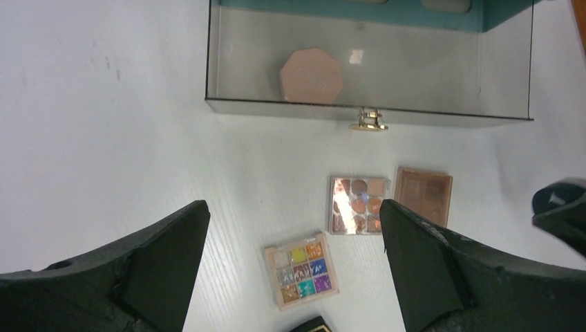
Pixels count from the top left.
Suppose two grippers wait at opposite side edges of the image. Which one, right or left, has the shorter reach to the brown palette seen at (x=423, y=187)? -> right
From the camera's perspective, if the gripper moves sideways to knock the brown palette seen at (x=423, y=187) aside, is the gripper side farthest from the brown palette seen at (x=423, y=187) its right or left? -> left
